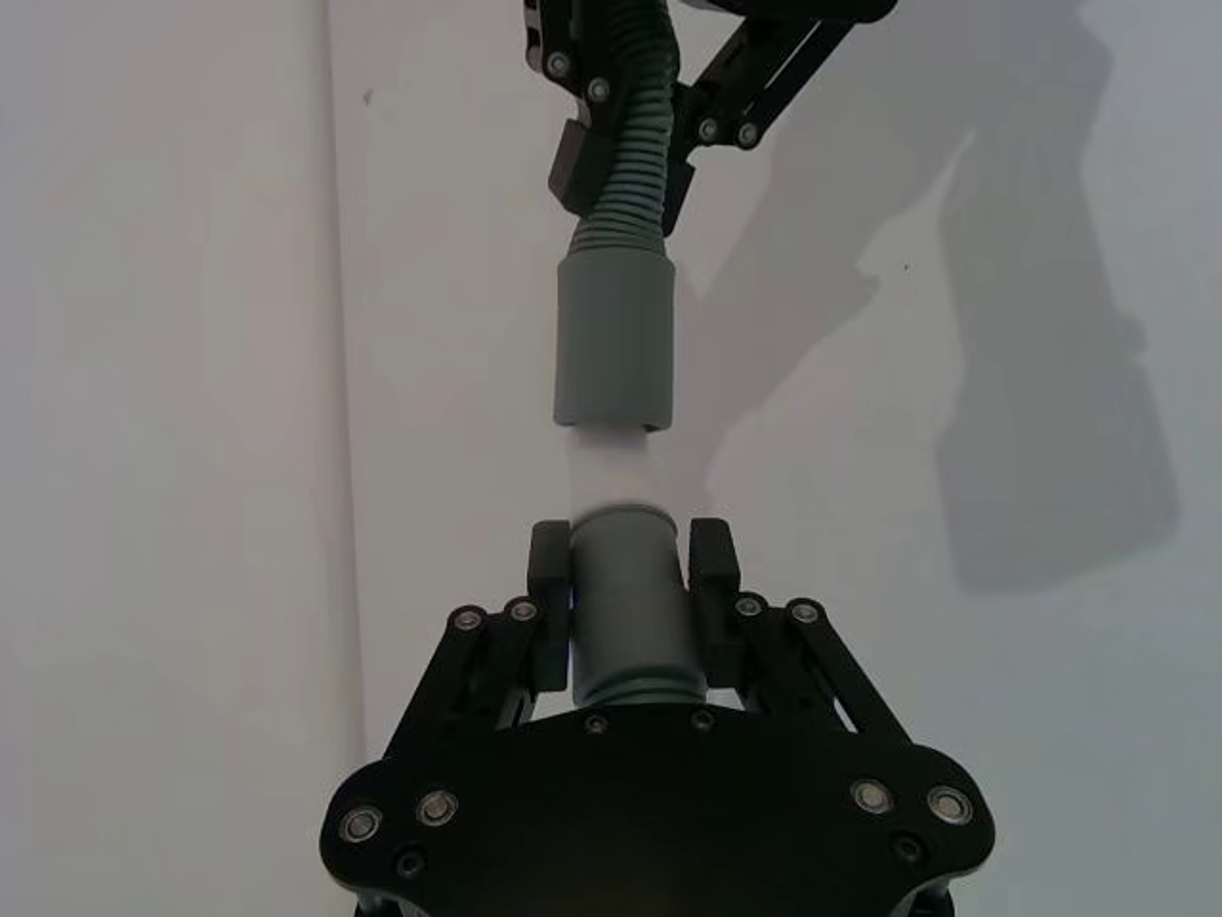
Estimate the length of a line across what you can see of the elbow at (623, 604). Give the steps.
Real size: about 2.4 cm
Edges: (573, 607), (685, 601)
Apparent size = sqrt((685 - 573)^2 + (607 - 601)^2) = 112 px
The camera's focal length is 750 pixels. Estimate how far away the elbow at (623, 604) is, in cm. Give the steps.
Distance from the camera = focal length * real size / apparent size = 750 * 2.4 / 112 = 16.1 cm
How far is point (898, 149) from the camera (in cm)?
26.4
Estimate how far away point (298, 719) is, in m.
0.350
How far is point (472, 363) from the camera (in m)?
0.340
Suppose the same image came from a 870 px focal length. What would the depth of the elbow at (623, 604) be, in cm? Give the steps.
Distance from the camera = focal length * real size / apparent size = 870 * 2.4 / 112 = 18.6 cm
